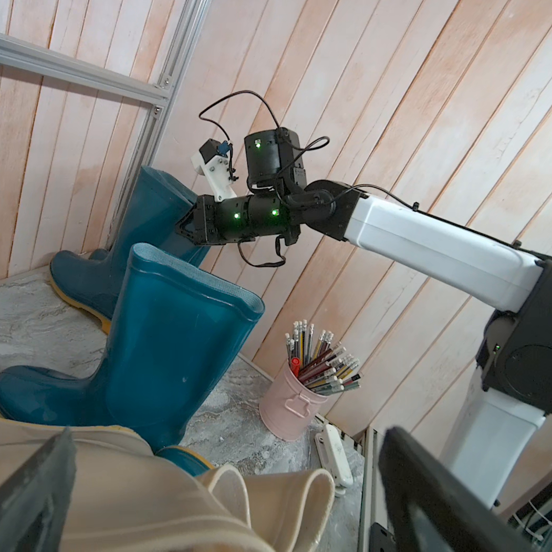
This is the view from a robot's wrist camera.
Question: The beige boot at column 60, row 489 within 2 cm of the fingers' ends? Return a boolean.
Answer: false

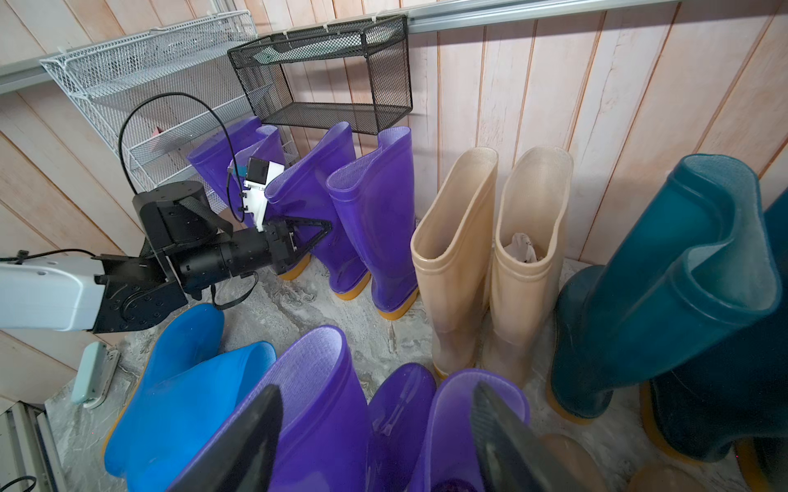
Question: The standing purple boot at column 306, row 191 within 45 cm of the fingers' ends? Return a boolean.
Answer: true

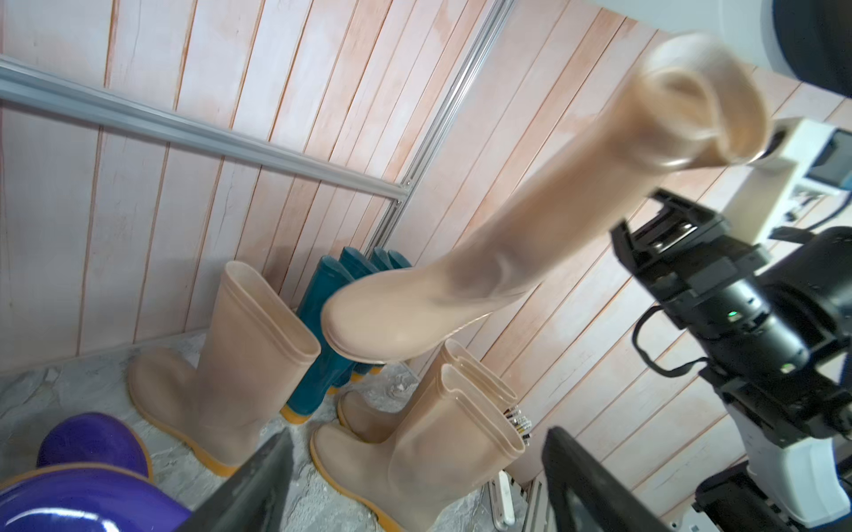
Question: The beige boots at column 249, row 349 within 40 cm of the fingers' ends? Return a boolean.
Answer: true

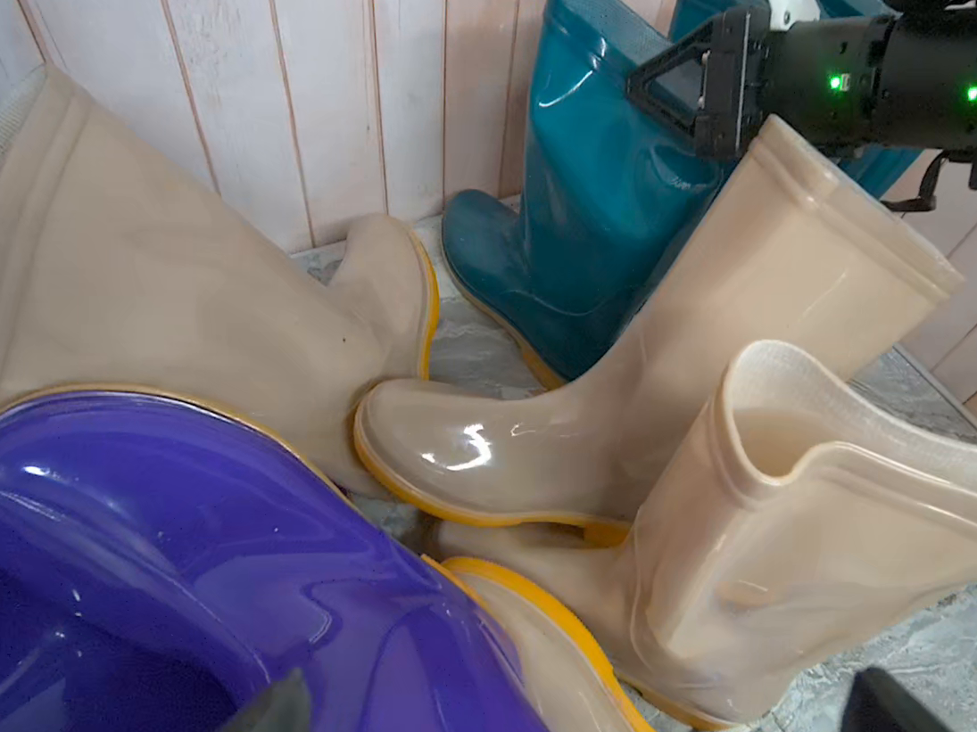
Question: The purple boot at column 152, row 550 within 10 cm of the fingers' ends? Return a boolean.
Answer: false

